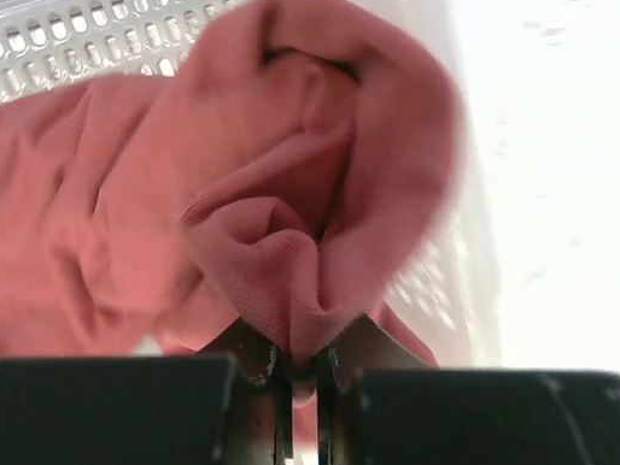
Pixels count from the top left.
Q1. Distance of the basket wall seen at (x=100, y=33) from the lens?
A1. Maybe 0.213 meters.

Q2. Guess how far the spot at (x=508, y=160) is from the lens.
A2. Maybe 0.279 meters.

Q3. Determine the distance from the spot at (x=392, y=128) to the basket wall seen at (x=100, y=33).
A3. About 0.161 meters.

